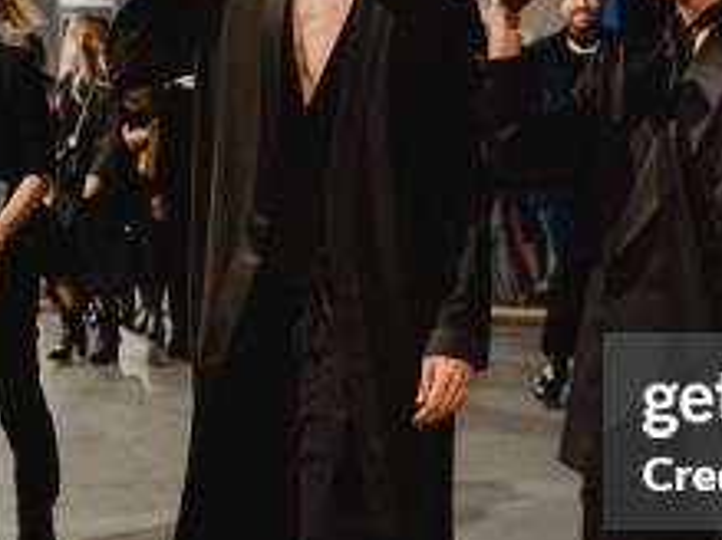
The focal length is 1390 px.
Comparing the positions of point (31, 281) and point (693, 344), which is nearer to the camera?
point (693, 344)

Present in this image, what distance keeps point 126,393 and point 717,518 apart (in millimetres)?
4985

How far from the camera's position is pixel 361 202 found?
7.53 feet

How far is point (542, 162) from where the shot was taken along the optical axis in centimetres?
232

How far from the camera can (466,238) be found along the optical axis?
2.39m

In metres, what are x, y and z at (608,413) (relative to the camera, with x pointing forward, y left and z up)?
(2.19, -0.39, -0.23)

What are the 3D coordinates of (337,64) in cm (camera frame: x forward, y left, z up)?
(234, 4, 35)

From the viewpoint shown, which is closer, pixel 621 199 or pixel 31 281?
pixel 621 199

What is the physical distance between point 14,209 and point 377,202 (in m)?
1.79

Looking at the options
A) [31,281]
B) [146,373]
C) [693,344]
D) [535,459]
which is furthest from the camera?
[146,373]

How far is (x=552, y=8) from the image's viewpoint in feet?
65.7

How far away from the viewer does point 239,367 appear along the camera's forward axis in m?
2.38

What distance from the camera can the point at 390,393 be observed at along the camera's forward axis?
2297 millimetres

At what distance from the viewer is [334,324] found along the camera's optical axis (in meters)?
2.32

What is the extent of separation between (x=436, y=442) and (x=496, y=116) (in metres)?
0.56

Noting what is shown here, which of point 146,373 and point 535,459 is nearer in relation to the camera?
point 535,459

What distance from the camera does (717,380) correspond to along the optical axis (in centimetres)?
222

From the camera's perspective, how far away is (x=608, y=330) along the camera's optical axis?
2239 millimetres

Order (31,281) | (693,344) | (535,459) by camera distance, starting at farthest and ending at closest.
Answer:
(535,459)
(31,281)
(693,344)

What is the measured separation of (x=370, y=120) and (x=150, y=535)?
8.63 ft

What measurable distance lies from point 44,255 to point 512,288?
6.81 metres

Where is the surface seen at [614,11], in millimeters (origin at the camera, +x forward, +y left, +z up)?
(7576, -1404, 1431)

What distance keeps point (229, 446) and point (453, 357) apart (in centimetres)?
43
